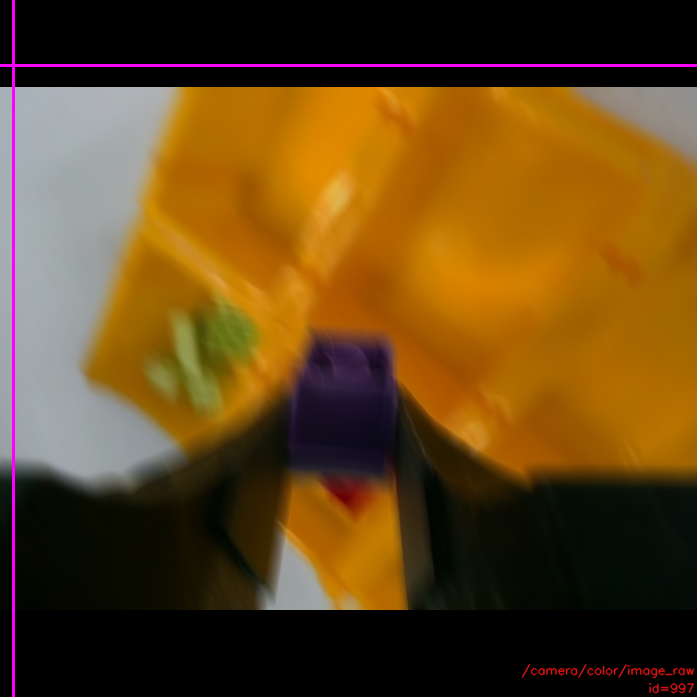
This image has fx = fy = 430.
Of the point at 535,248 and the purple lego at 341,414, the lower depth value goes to the purple lego at 341,414.
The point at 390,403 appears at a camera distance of 5.1 inches.
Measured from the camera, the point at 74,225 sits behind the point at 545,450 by 4.4 inches.
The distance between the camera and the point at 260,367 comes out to 10.2 inches.
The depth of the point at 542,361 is 7.9 inches.
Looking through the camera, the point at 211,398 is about 13.8 inches away.
